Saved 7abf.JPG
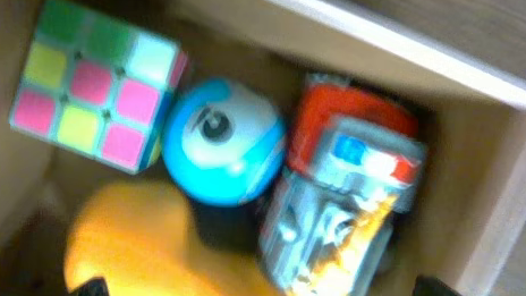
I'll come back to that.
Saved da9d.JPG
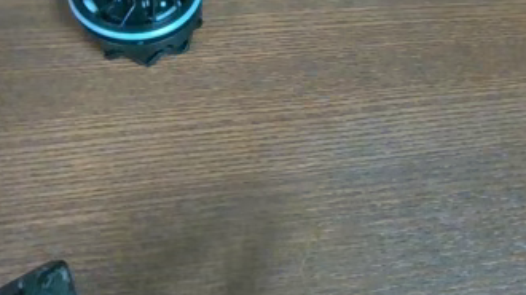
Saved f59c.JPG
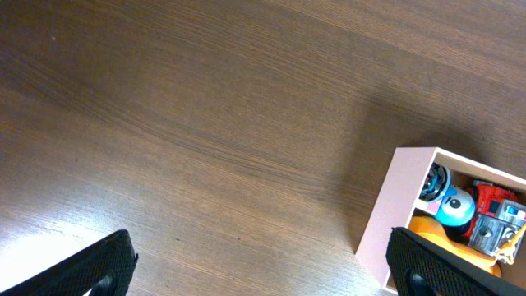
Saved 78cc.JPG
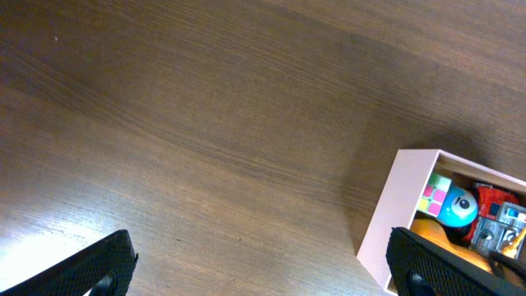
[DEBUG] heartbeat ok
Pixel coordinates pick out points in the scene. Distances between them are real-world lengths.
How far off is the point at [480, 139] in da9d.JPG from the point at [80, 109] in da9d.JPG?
Just about 6.5 inches.

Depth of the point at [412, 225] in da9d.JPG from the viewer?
Maybe 7.8 inches.

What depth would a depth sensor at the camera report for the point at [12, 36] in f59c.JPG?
The depth is 17.3 inches.

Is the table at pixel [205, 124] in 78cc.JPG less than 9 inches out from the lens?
no

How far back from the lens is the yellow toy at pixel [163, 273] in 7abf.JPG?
It's 6.1 inches away.

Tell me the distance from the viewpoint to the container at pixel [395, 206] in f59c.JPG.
Estimated at 14.4 inches.

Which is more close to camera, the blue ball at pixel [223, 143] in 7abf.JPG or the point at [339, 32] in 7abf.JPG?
The point at [339, 32] in 7abf.JPG is closer.

